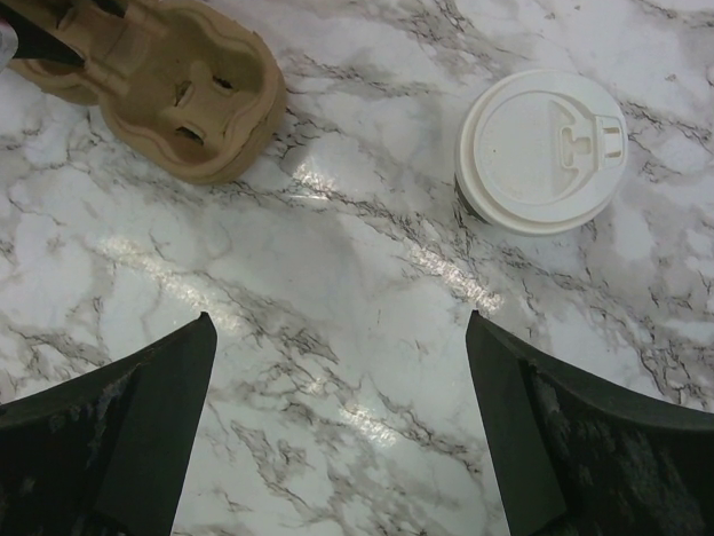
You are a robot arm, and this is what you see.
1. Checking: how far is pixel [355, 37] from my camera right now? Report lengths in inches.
13.9 in
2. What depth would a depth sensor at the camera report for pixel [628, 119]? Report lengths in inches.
13.4 in
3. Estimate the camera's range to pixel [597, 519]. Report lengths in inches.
2.8 in
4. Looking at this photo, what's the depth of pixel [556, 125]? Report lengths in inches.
9.1 in
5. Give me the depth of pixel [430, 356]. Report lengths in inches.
13.9 in
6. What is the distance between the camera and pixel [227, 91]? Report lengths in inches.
12.9 in
